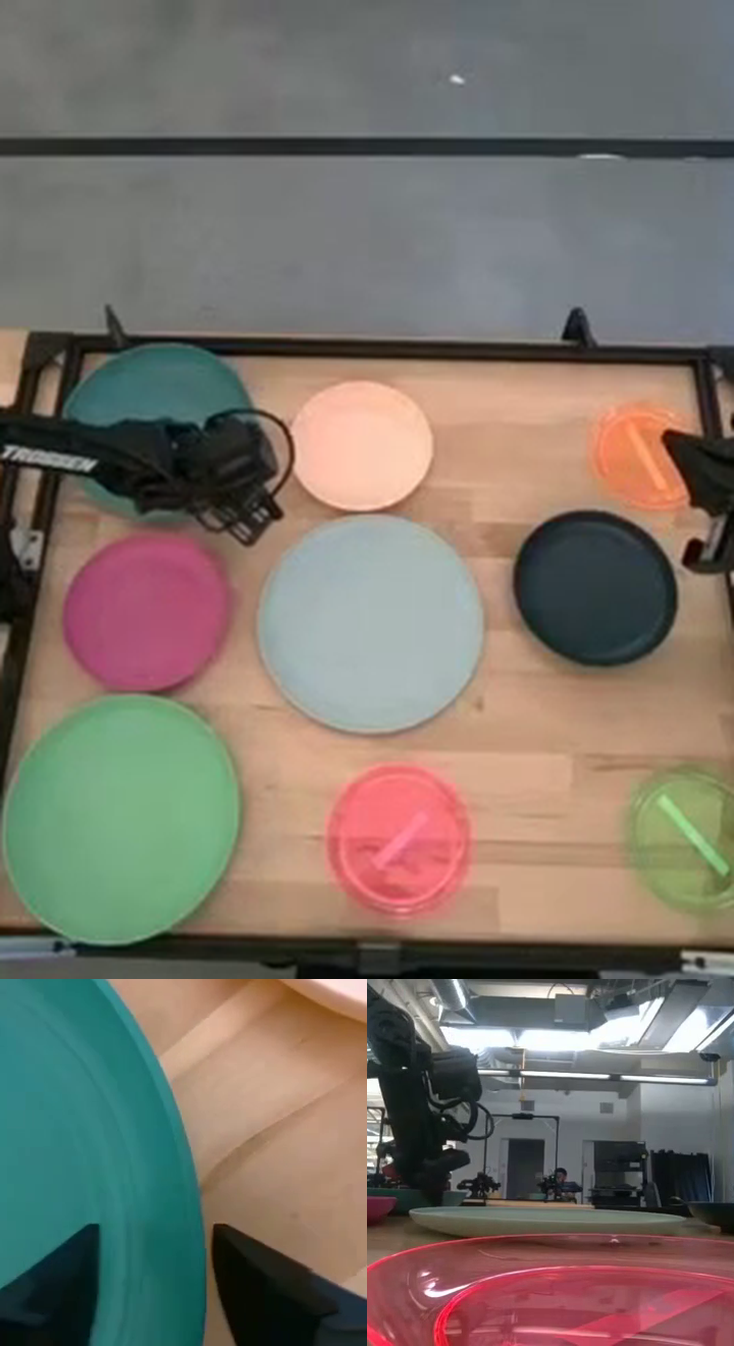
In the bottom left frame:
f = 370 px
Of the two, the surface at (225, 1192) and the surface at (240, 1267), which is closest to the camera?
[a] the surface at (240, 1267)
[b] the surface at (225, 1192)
[a]
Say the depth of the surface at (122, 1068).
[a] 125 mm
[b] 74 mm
[a]
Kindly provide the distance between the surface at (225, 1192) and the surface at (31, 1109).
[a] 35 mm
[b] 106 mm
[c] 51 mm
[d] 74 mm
[d]
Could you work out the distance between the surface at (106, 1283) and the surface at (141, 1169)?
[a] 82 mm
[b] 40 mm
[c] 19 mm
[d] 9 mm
[b]
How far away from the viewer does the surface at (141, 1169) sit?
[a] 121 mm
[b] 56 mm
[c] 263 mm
[a]
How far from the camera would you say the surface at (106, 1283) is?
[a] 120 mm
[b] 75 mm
[a]
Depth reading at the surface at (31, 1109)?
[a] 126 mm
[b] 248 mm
[a]
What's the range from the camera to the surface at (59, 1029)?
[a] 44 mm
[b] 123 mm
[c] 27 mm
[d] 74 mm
[b]
